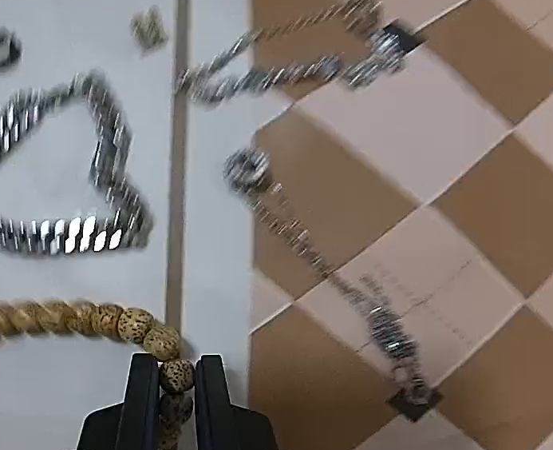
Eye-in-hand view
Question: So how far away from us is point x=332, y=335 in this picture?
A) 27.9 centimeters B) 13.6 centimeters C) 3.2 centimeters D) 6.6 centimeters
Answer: B) 13.6 centimeters

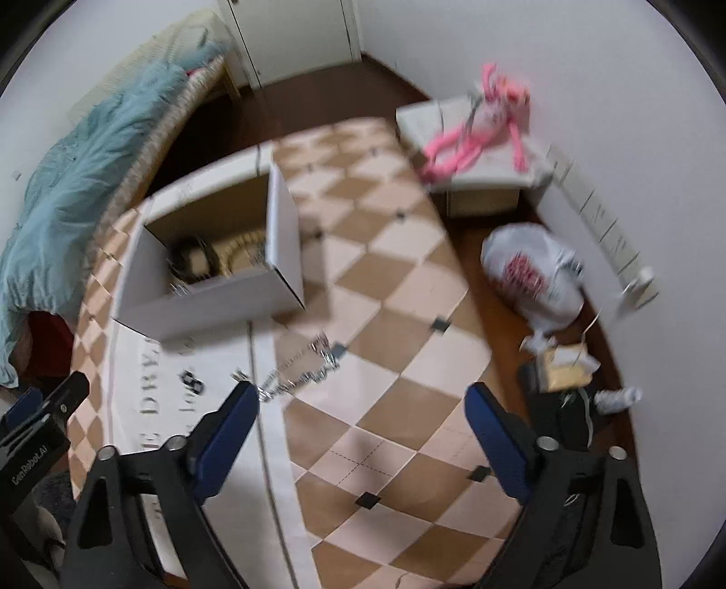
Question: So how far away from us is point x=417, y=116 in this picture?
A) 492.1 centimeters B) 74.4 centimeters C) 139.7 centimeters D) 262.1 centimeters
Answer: B) 74.4 centimeters

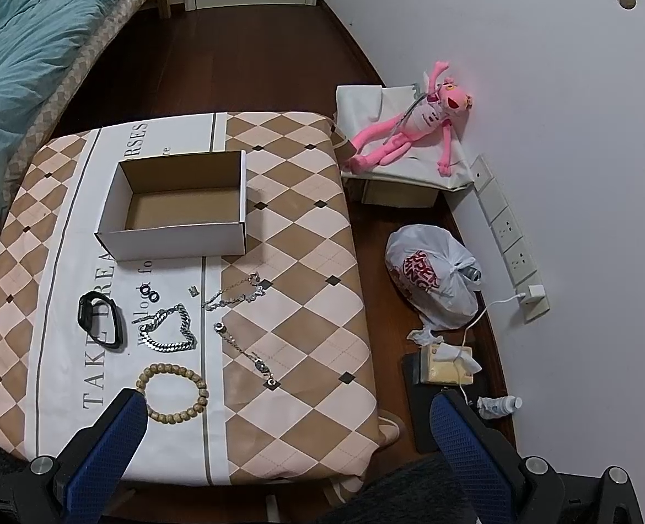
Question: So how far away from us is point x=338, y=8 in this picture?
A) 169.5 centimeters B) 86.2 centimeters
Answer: A) 169.5 centimeters

